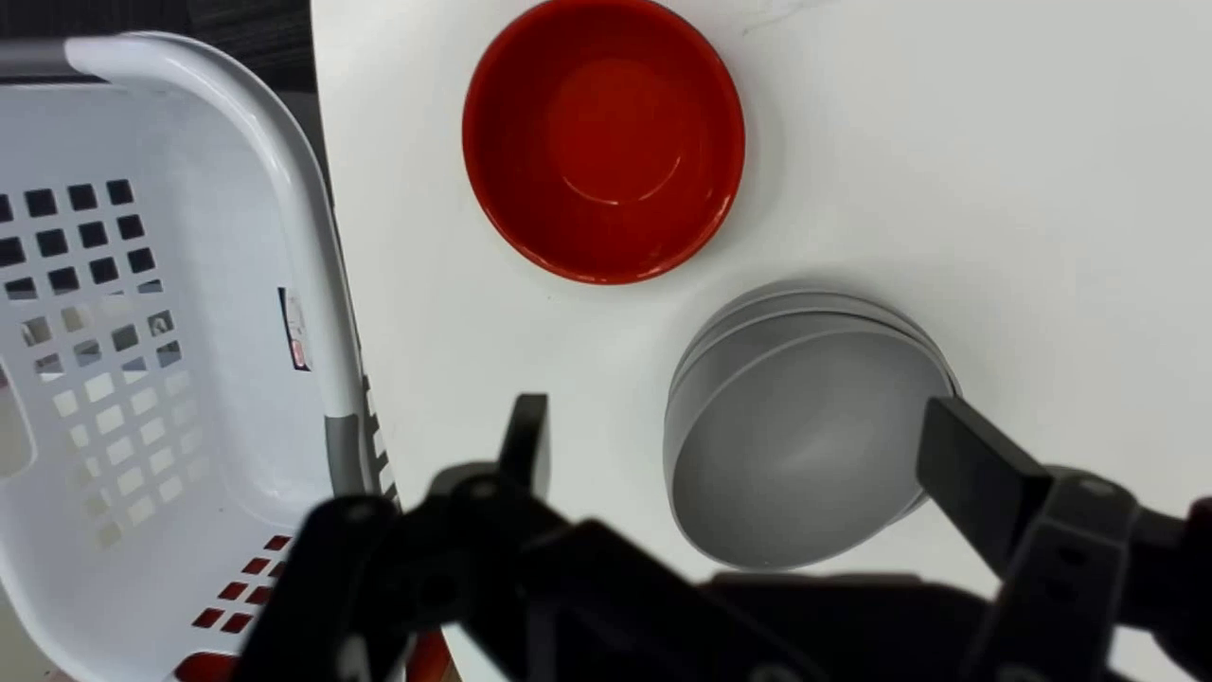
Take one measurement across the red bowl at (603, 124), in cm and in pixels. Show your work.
Physical span ≈ 16.2 cm
Edges: (463, 142), (743, 142)
Span in pixels = 743 − 463 = 280 px
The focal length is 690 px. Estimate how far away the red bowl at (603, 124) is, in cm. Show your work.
Distance from the camera = focal length × physical span ÷ span in pixels = 690 × 16.2 ÷ 280 = 39.9 cm
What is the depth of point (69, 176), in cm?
75.7
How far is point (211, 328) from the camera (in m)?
0.94
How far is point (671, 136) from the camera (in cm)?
43.7
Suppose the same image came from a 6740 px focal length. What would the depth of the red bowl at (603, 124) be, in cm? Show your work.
Distance from the camera = focal length × physical span ÷ span in pixels = 6740 × 16.2 ÷ 280 = 390.0 cm
